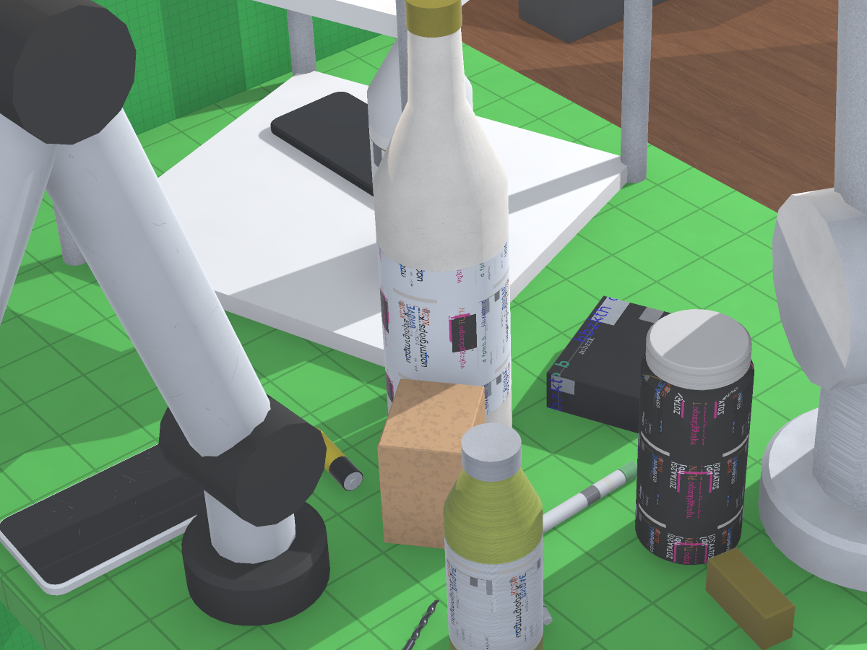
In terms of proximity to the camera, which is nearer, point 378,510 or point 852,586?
point 852,586

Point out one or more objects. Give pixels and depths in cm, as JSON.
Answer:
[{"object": "bottle", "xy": [443, 227], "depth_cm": 103.9}, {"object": "block", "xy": [750, 598], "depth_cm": 101.6}]

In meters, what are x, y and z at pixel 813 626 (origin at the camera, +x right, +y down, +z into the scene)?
(0.207, 0.165, 1.034)

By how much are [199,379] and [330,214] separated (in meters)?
0.43

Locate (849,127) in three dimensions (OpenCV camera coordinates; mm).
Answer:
(208, -99, 946)

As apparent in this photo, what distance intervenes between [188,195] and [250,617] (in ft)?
1.43

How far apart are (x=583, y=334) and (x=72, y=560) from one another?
35.0 centimetres

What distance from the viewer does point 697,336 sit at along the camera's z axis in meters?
1.01

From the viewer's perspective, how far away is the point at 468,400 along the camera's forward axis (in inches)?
42.68

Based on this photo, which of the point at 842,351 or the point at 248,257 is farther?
the point at 248,257

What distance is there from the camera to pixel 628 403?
1.16m

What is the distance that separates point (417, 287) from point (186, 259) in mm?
197

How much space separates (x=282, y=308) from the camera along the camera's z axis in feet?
4.15

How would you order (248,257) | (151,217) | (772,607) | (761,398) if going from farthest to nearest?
(248,257) → (761,398) → (772,607) → (151,217)

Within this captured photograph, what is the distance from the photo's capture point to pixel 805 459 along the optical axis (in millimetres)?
1092

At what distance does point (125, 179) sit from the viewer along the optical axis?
2.792ft

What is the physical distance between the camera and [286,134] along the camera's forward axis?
143.3 cm

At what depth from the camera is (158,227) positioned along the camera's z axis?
878 mm
